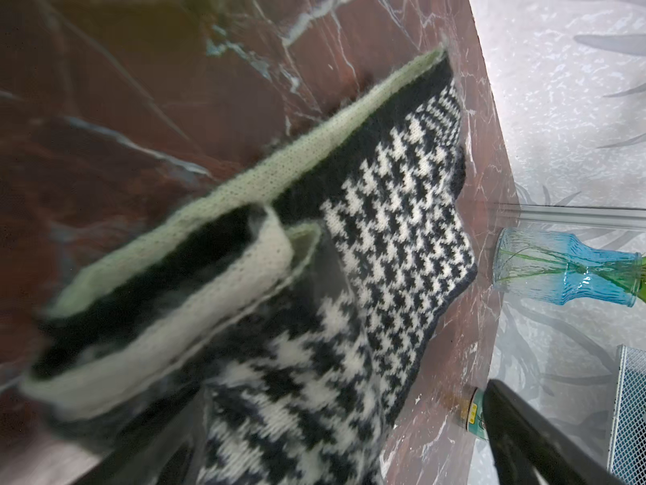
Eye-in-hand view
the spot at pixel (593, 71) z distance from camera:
32.6 centimetres
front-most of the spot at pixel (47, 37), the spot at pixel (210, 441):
the spot at pixel (47, 37)
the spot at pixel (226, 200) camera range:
11.2 centimetres
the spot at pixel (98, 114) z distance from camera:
9.1 centimetres
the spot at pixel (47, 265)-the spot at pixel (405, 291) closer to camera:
the spot at pixel (47, 265)
